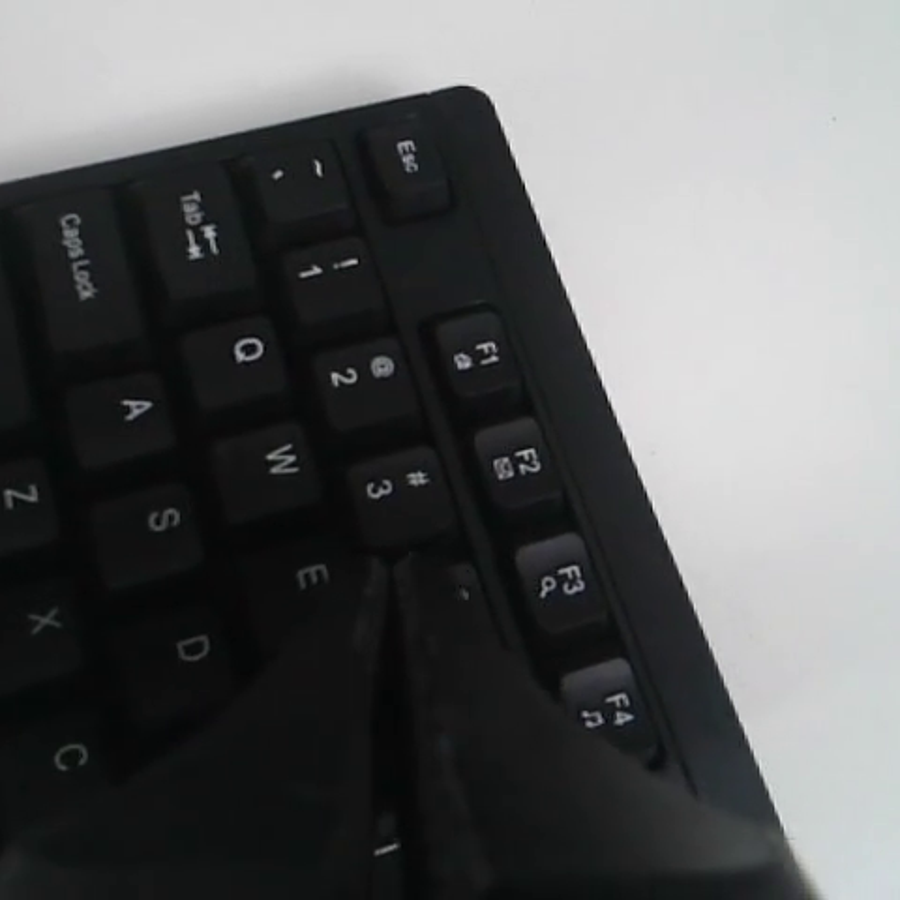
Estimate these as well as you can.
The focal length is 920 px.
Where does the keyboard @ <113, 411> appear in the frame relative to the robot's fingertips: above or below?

In the frame, the keyboard @ <113, 411> is above the robot's fingertips.

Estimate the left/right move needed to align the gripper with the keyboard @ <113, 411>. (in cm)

4 cm left or so.

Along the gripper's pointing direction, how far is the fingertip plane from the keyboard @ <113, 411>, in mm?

33 mm along the approach axis.

